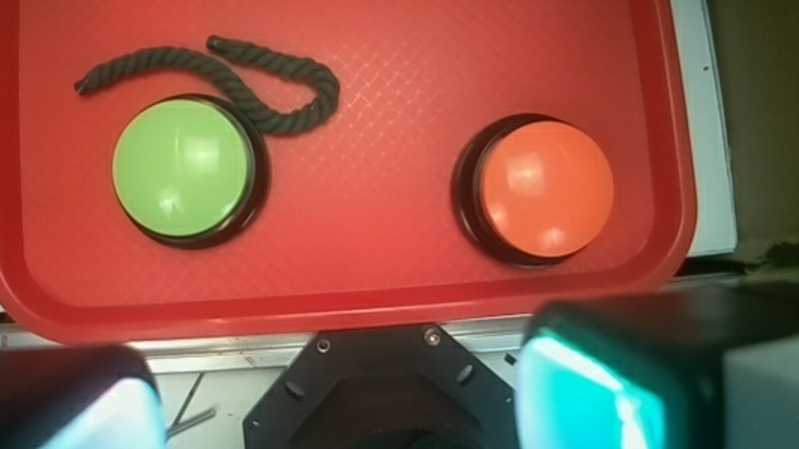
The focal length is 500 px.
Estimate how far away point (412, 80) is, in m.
0.29
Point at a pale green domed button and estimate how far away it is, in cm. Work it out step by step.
Position in the image: (185, 170)
Endpoints: (113, 167), (253, 167)
Apparent size = 253 - 113 = 140 px
Real size ≈ 7.3 cm
Depth = focal length · real size / apparent size = 500 · 7.3 / 140 = 26.1 cm
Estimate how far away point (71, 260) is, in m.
0.28
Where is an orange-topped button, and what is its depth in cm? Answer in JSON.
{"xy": [541, 189], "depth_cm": 25.4}
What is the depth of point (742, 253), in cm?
29.4
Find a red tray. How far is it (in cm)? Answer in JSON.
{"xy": [340, 266], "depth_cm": 28.5}
